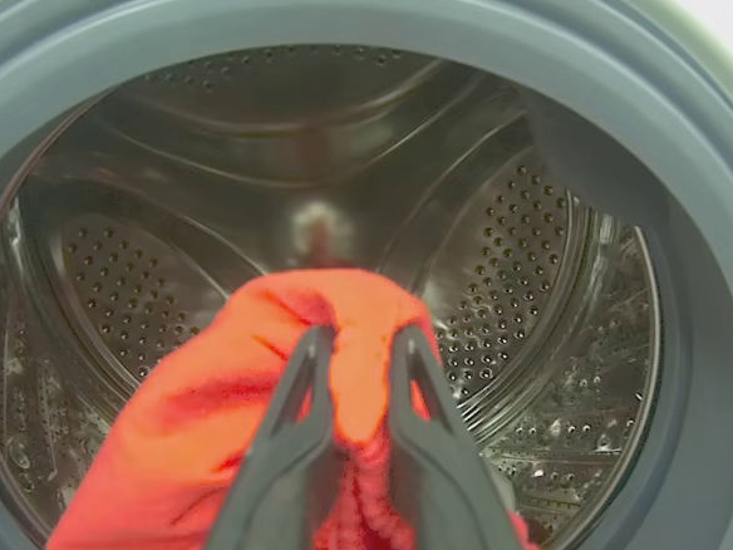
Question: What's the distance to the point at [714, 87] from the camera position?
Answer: 15.5cm

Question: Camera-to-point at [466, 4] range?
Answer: 14.0cm

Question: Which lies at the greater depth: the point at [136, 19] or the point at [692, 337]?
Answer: The point at [692, 337]

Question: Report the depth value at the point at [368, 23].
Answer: 14.4cm

